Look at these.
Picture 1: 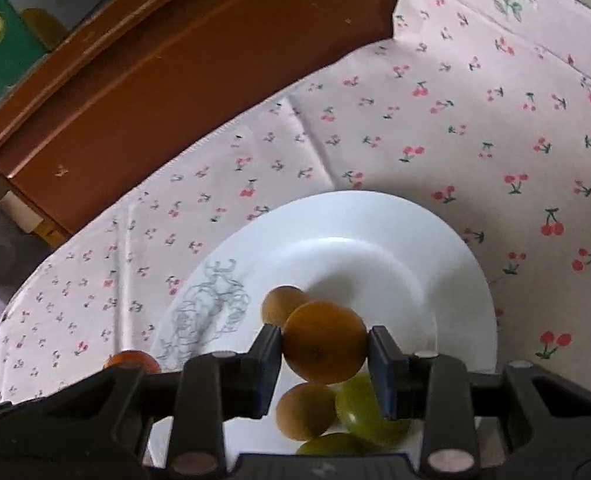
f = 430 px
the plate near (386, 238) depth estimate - 23 cm
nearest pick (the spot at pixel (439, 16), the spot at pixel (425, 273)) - the spot at pixel (425, 273)
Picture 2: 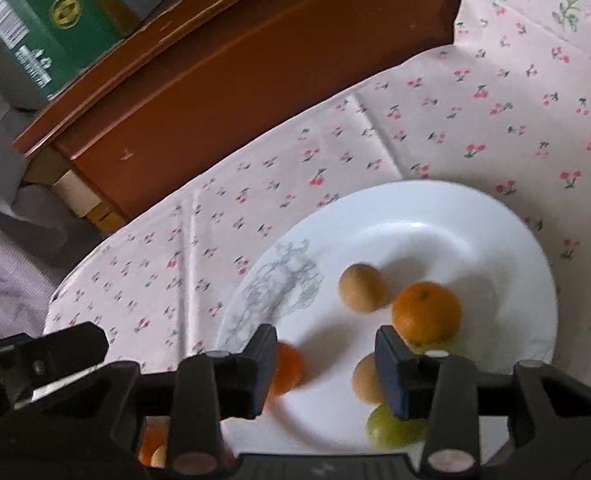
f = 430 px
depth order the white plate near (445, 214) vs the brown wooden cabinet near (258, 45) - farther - the brown wooden cabinet
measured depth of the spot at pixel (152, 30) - 33 cm
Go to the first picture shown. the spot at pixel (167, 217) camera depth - 36 cm
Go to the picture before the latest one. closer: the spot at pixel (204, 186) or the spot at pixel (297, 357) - the spot at pixel (297, 357)
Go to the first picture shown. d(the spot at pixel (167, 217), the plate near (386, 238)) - 21 cm
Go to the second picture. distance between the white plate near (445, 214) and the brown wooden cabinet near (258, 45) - 23 cm
